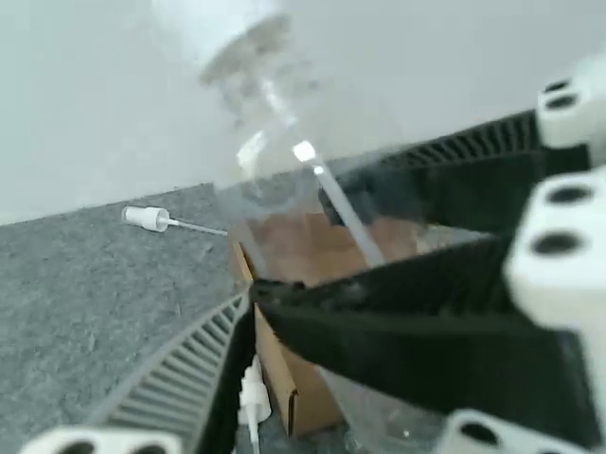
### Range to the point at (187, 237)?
Approximately 0.365 metres

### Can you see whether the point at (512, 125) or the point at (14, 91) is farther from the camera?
The point at (14, 91)

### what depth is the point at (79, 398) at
Approximately 0.262 metres

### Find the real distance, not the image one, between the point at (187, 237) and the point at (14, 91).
Approximately 0.206 metres

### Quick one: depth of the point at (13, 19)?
Approximately 0.349 metres

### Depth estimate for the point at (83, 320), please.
Approximately 0.305 metres

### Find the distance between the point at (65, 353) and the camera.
Approximately 0.286 metres

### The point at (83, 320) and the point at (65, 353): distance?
Approximately 0.026 metres

